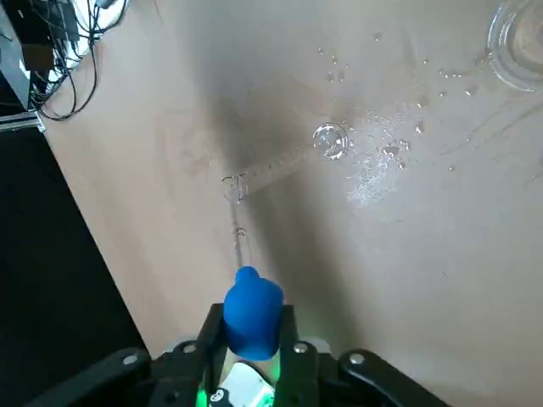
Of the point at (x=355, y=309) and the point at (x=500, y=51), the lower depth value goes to the point at (x=500, y=51).
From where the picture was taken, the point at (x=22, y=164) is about 114.6 cm away.
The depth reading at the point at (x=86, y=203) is 120.6 cm.
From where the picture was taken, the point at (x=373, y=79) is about 45.6 cm away.
